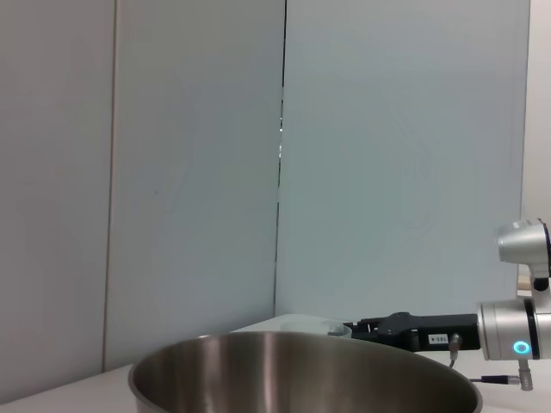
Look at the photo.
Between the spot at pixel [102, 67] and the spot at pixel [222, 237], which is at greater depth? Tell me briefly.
The spot at pixel [222, 237] is farther.

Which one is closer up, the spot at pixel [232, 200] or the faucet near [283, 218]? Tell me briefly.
I'd need a view that shows the faucet, and this one doesn't.

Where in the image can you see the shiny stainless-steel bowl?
[301, 374]

